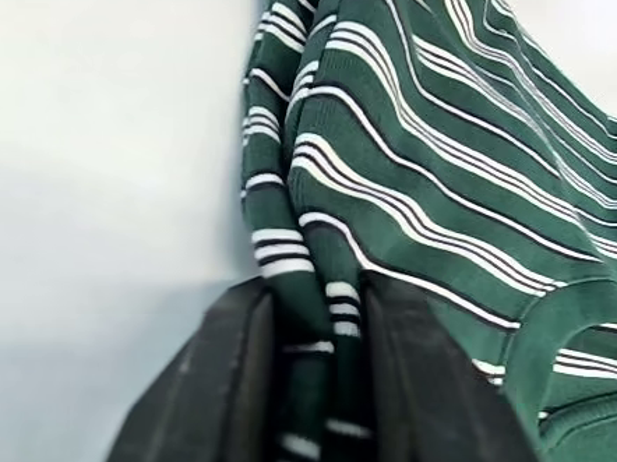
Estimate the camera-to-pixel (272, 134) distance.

10.0 centimetres.

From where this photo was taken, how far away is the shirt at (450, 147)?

13.8 centimetres.

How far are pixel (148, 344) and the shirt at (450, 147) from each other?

10.7 centimetres.

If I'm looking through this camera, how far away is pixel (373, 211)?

10.5 centimetres.

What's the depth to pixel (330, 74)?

10.3 centimetres.

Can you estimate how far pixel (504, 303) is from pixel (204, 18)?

11.6 centimetres.

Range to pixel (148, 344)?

8.5 centimetres.

